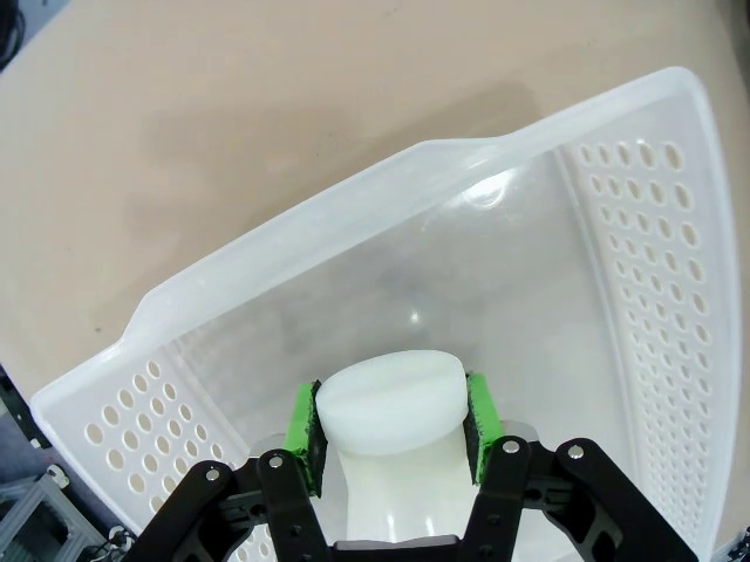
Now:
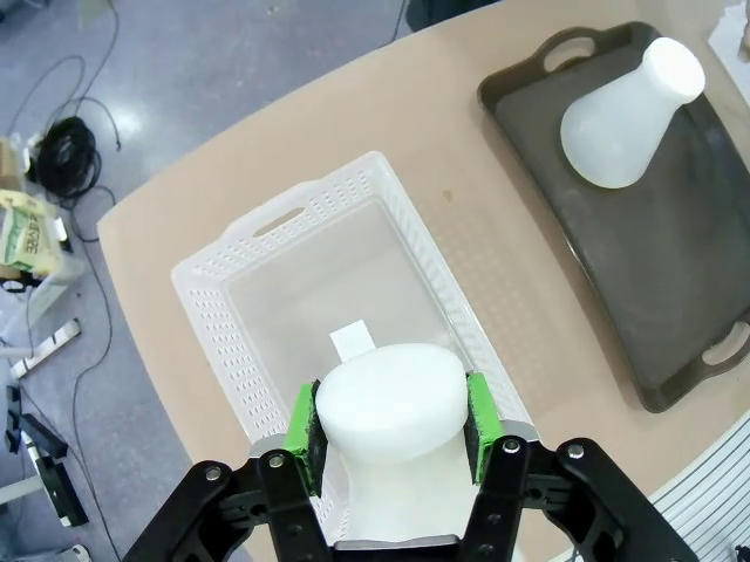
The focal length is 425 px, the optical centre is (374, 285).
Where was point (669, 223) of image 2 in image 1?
out of view
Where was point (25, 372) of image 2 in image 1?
out of view
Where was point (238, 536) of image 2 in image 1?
on the gripper
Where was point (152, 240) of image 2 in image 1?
[9, 225]
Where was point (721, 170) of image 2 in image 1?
out of view
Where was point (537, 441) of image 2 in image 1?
on the gripper
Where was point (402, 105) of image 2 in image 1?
out of view
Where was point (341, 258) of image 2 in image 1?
[457, 287]
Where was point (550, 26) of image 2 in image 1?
out of view
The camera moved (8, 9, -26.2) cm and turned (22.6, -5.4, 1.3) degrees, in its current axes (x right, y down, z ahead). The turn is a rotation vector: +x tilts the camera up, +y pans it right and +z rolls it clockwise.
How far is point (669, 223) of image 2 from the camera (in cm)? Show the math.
Same point in image 1: out of view, so can't triangulate
Depth by eye ≈ 38.7 cm
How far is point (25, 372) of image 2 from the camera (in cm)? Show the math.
Same point in image 1: out of view, so can't triangulate
Depth by eye ≈ 136.6 cm
